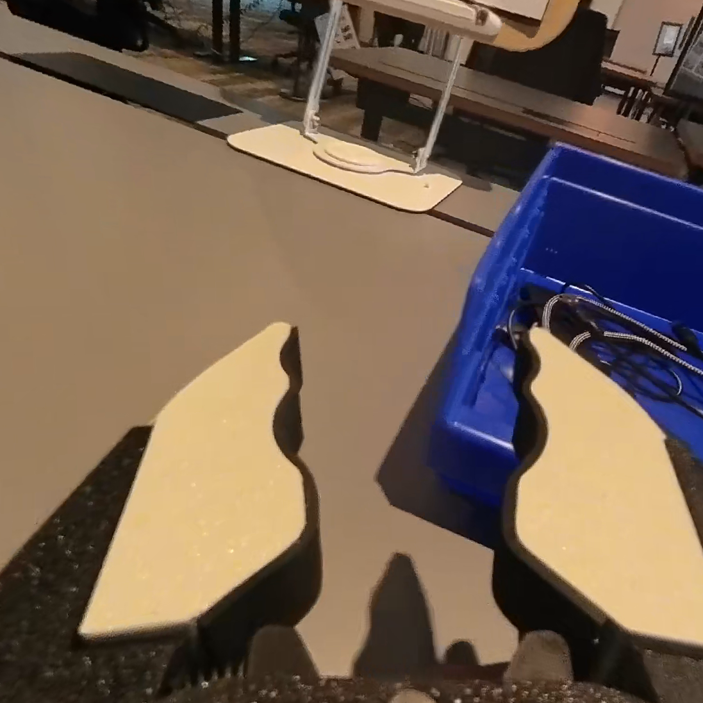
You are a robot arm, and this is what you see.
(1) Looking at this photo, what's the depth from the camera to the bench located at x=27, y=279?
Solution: about 30.7 cm
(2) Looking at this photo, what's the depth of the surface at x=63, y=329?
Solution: about 27.7 cm
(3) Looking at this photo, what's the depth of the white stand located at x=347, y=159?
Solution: about 55.4 cm
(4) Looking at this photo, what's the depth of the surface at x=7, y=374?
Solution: about 24.7 cm
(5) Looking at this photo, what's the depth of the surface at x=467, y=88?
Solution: about 174.7 cm
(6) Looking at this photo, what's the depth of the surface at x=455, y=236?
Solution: about 46.4 cm
